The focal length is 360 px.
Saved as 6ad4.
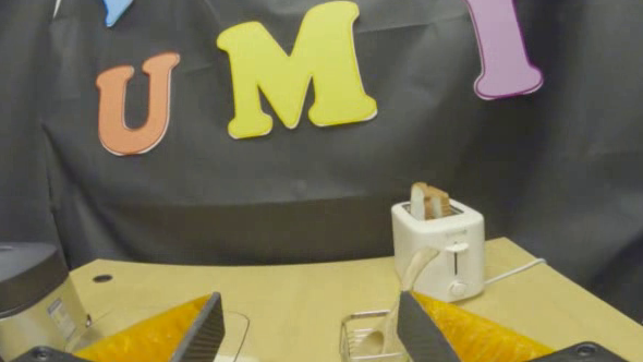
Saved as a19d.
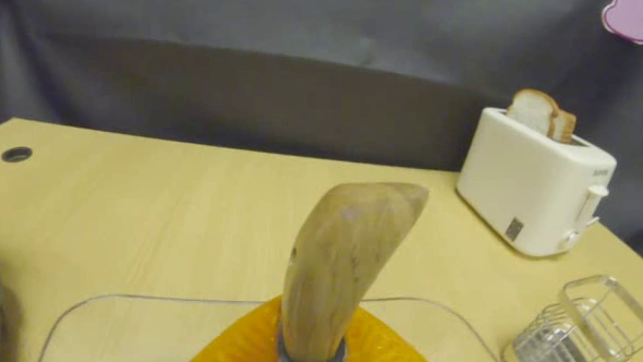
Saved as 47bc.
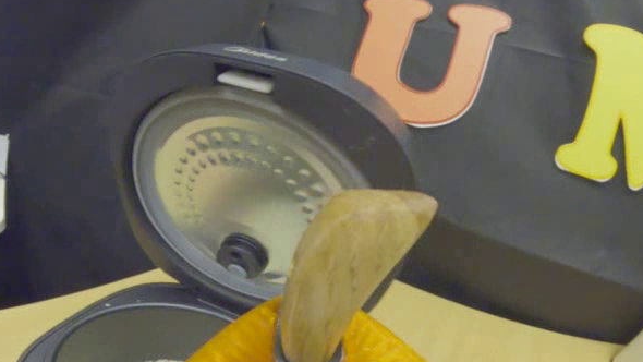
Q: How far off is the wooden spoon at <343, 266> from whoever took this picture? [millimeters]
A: 96 mm
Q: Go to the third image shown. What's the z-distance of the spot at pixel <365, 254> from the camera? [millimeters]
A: 97 mm
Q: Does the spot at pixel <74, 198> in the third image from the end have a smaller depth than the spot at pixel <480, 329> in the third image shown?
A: nope
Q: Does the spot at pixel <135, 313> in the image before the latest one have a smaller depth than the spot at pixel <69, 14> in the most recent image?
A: yep
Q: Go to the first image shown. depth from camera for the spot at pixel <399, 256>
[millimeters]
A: 679 mm
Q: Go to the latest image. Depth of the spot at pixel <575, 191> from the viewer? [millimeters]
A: 530 mm
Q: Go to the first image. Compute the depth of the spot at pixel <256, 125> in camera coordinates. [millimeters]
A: 830 mm
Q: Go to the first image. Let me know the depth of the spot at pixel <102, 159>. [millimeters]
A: 947 mm
